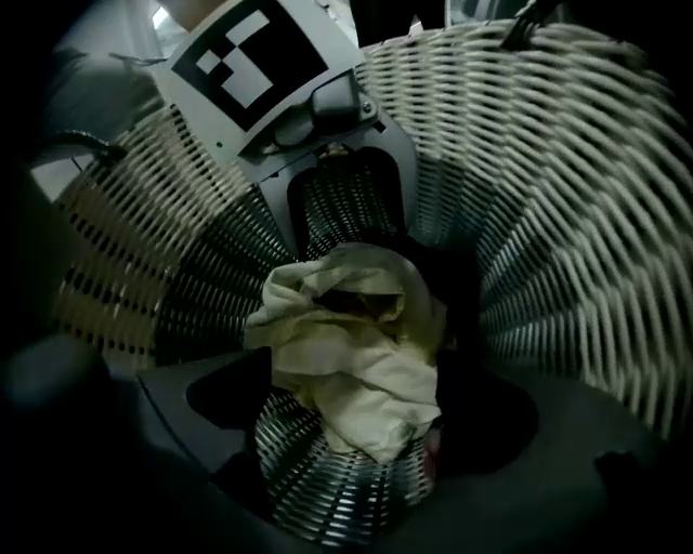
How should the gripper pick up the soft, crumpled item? Pinch a raised fold and lift gently
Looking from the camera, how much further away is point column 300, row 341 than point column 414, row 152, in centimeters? Approx. 7.1 cm.
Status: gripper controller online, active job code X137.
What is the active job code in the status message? X137
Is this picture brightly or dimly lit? Dimly lit, with very dark edges
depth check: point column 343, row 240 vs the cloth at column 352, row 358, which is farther Point column 343, row 240.
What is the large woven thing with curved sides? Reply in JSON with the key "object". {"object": "wicker basket"}
